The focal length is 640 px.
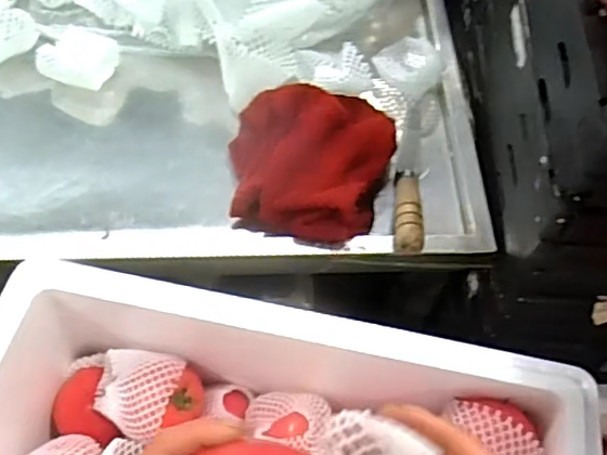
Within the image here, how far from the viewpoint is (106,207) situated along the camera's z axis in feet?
2.06

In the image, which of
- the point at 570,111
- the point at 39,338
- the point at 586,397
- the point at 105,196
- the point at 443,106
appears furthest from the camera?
the point at 443,106

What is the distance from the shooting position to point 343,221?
1.896 feet

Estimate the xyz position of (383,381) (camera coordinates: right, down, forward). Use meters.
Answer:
(0.075, 0.145, 0.599)

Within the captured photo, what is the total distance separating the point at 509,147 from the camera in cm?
58.2

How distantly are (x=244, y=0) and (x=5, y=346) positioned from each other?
0.41 m

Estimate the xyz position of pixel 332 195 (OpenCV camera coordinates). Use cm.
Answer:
(2.7, -3.0, 58.8)

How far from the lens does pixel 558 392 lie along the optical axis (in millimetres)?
515

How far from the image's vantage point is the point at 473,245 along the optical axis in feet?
1.94

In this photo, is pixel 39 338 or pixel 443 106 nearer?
pixel 39 338

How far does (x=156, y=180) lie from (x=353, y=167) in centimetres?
20.2

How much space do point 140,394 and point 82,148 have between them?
0.868 ft

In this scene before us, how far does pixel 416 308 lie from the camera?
29.65 inches

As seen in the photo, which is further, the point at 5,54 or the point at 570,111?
the point at 5,54

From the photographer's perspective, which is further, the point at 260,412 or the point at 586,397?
the point at 260,412

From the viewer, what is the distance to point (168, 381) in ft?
1.95

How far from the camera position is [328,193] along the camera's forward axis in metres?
0.59

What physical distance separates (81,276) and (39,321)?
5.3cm

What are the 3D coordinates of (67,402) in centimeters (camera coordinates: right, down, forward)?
(-22.6, 16.8, 61.1)

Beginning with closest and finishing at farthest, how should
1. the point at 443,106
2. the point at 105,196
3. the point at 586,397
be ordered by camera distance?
the point at 586,397, the point at 105,196, the point at 443,106

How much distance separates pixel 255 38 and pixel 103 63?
0.563 feet

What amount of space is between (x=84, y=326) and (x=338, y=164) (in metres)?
0.31

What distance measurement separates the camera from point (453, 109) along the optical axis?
2.238ft
